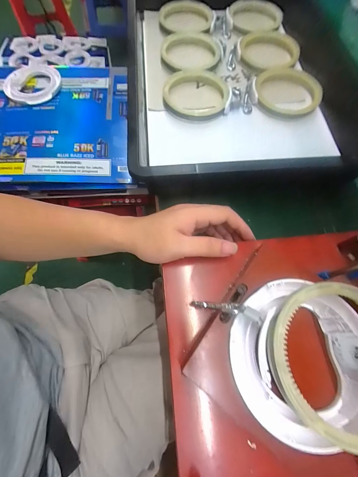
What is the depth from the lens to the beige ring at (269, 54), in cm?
45.6
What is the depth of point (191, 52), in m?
0.441
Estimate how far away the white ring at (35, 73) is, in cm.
54.2
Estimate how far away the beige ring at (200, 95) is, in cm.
41.0
